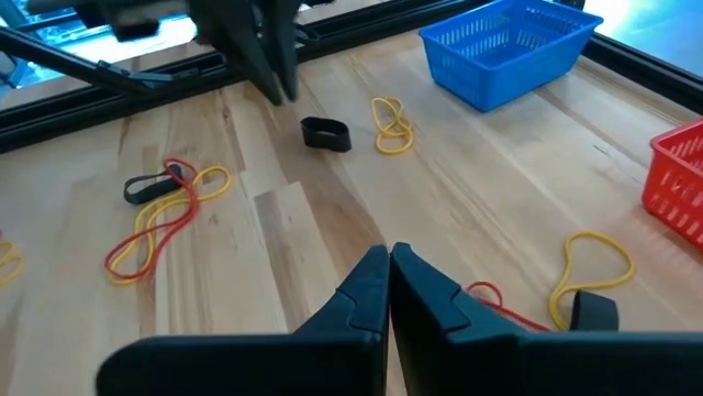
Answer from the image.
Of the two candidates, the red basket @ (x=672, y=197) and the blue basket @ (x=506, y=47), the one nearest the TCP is the red basket.
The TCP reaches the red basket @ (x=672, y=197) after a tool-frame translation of 201 mm right, 27 mm down and 128 mm forward.
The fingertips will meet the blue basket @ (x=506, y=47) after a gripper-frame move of 175 mm right, 76 mm up and 387 mm forward.
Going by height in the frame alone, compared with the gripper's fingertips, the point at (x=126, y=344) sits lower.
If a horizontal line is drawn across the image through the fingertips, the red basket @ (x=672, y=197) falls above it.
